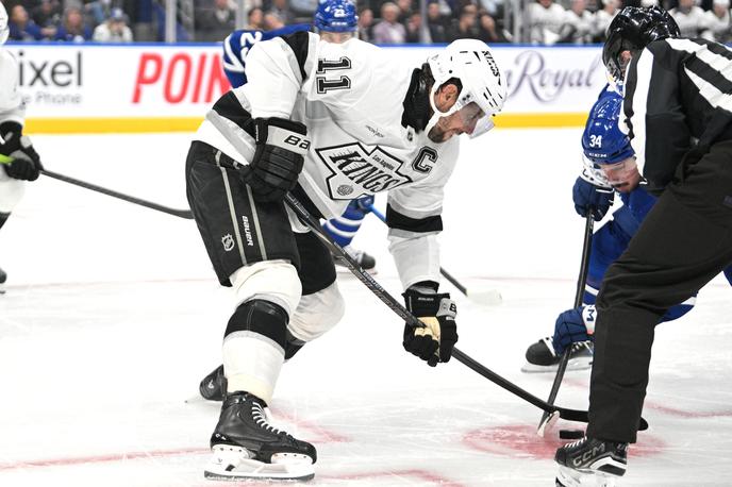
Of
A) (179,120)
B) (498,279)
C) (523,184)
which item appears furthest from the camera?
(179,120)

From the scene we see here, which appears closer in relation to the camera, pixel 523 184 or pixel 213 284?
pixel 213 284

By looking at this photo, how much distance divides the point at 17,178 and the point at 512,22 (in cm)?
1082

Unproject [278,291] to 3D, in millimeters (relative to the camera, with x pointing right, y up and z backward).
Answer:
(-172, -95, -3855)

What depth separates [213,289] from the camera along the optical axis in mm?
7244

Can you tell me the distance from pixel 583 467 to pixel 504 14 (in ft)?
45.8

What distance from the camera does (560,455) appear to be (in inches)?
144

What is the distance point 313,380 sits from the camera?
17.5 ft

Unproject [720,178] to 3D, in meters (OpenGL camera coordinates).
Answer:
(0.60, 0.11, -3.34)

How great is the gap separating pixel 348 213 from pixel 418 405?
243 centimetres

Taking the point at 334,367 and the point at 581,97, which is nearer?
the point at 334,367

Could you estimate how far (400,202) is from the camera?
4.55m

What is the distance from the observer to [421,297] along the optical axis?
443 centimetres

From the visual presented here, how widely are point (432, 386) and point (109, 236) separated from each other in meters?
3.77

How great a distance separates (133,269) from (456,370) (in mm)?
2527

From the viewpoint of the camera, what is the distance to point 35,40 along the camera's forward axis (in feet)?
46.7

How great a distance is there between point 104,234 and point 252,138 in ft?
15.3

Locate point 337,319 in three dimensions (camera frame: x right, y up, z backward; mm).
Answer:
(-68, -182, -4719)

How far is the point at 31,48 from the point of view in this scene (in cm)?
1388

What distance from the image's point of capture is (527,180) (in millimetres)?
12010

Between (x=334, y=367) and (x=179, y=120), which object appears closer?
(x=334, y=367)

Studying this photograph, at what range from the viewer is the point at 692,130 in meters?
3.46

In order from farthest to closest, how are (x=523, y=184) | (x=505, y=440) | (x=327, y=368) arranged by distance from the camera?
(x=523, y=184) → (x=327, y=368) → (x=505, y=440)
